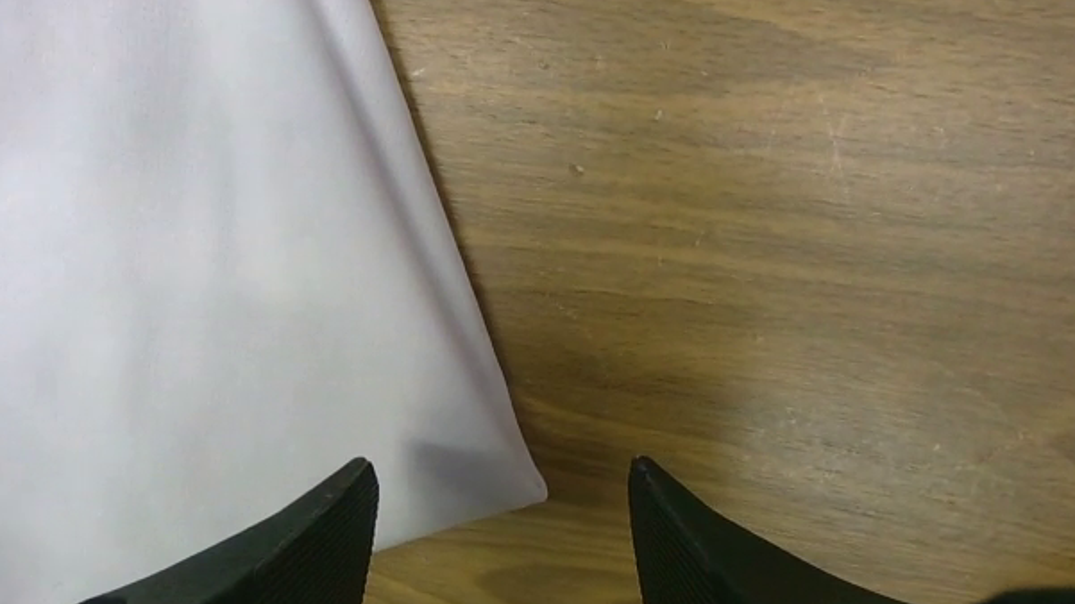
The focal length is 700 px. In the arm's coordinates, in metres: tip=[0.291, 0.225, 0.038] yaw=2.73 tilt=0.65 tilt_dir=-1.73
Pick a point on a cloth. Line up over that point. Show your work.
Cloth: pixel (183, 270)
Where the gripper would land: (520, 437)
Gap right in the picture: about -0.085 m
Gap up in the picture: about 0.040 m
Picture right, in the arm's axes = (cos(yaw), sin(yaw)) = (cos(2.73), sin(2.73)) = (-0.916, 0.400)
Picture up, in the arm's axes = (-sin(yaw), cos(yaw)) = (-0.400, -0.916)
Move = gap right * picture right + gap up * picture up = -0.085 * (-0.916, 0.400) + 0.040 * (-0.400, -0.916) = (0.062, -0.071) m
Goal = tip + move = (0.291, 0.225) + (0.062, -0.071) = (0.353, 0.154) m
Distance to move = sqrt(0.062^2 + (-0.071)^2) = 0.094 m
Already lined up (within 0.02 m)? 0.094 >= 0.02, so no
